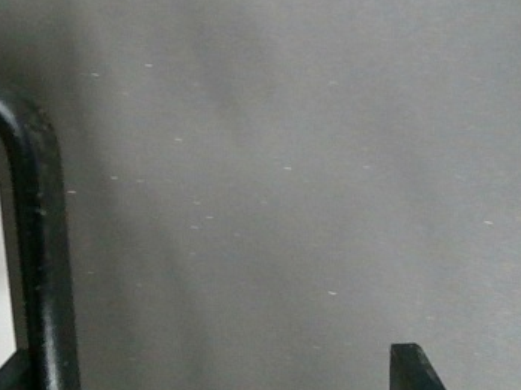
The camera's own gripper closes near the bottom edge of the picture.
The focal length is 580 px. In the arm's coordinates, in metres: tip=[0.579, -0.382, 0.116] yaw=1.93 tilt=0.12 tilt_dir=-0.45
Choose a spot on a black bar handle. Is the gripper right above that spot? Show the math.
Black bar handle: pixel (45, 248)
Spot straight below the gripper: (262, 245)
Offset right in the picture ≈ -0.037 m
Offset up in the picture ≈ 0.047 m
Picture right, in the arm's axes = (cos(yaw), sin(yaw)) = (cos(1.93), sin(1.93)) = (-0.352, 0.936)
Picture up, in the arm's axes = (-sin(yaw), cos(yaw)) = (-0.936, -0.352)
Move = offset right * picture right + offset up * picture up = -0.037 * (-0.352, 0.936) + 0.047 * (-0.936, -0.352) = (-0.031, -0.051) m
Goal = tip + move = (0.579, -0.382) + (-0.031, -0.051) = (0.548, -0.433) m
Distance to move = sqrt((-0.031)^2 + (-0.051)^2) = 0.060 m
Lined up (within 0.02 m)? 0.060 >= 0.02, so no
